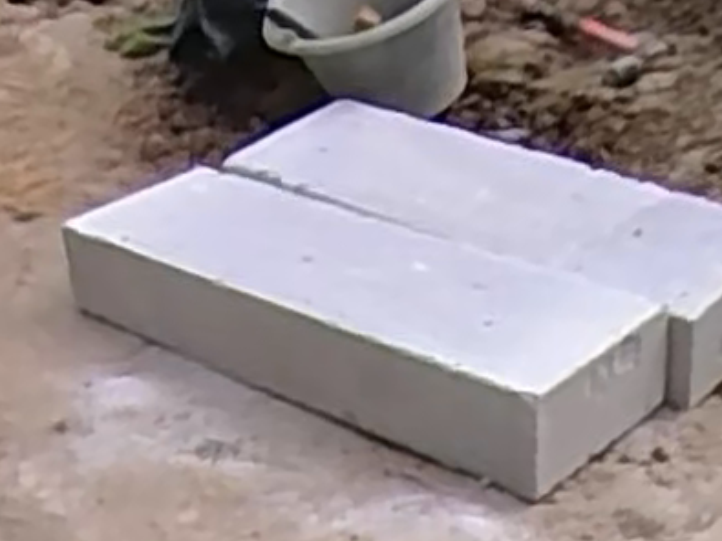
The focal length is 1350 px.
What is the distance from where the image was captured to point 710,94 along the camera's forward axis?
5.049ft

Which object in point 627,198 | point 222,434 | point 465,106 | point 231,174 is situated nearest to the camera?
point 222,434

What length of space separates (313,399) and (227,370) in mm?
112

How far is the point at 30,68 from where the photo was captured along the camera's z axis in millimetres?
1952

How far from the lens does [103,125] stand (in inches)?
70.13

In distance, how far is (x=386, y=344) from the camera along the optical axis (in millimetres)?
1113

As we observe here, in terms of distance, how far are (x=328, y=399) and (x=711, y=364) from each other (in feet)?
1.133

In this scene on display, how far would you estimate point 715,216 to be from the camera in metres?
1.275

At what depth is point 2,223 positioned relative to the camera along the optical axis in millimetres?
1561

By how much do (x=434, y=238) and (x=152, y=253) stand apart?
267 mm

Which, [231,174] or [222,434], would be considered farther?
[231,174]

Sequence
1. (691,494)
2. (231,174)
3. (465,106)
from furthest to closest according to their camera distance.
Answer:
(465,106) > (231,174) > (691,494)

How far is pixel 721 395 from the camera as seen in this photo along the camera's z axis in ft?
3.905

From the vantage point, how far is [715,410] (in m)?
1.179

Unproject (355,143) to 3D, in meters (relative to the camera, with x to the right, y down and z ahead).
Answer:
(-0.006, -0.138, 1.480)

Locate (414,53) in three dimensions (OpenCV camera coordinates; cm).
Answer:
(6.4, -25.8, 162.3)

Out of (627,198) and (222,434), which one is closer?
(222,434)

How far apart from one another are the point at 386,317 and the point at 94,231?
36.1 centimetres

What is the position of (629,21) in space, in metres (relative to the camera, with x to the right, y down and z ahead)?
(0.353, -0.327, 1.772)

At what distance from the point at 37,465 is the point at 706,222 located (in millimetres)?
646

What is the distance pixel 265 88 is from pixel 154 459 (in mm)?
670

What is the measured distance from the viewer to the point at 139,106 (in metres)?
1.840

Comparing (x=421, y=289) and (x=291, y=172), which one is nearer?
(x=421, y=289)
